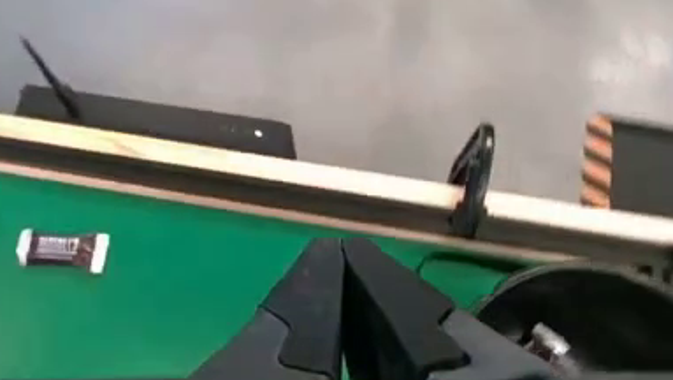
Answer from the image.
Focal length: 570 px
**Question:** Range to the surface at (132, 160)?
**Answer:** 48.1 centimeters

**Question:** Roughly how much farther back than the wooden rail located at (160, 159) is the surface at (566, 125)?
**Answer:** 94.5 centimeters

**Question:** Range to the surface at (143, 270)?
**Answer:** 46.5 centimeters

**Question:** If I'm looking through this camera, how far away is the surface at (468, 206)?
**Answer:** 44.9 centimeters

